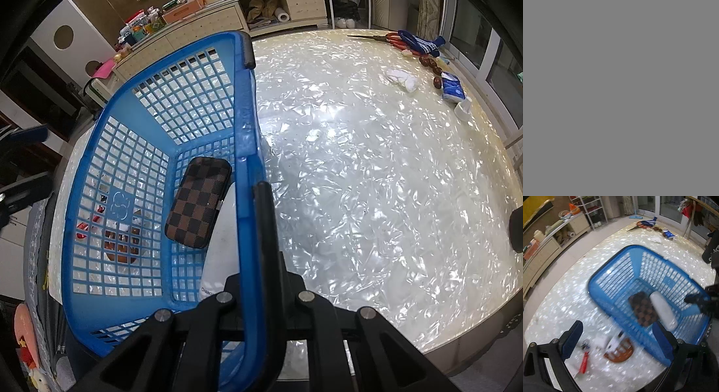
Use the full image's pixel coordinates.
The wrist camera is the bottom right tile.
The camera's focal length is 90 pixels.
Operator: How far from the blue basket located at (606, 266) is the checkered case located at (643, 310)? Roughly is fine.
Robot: 16 centimetres
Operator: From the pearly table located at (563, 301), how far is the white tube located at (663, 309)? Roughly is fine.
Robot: 39 centimetres
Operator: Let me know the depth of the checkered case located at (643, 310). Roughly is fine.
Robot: 27 centimetres
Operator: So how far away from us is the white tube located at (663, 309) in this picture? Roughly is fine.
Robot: 26 centimetres
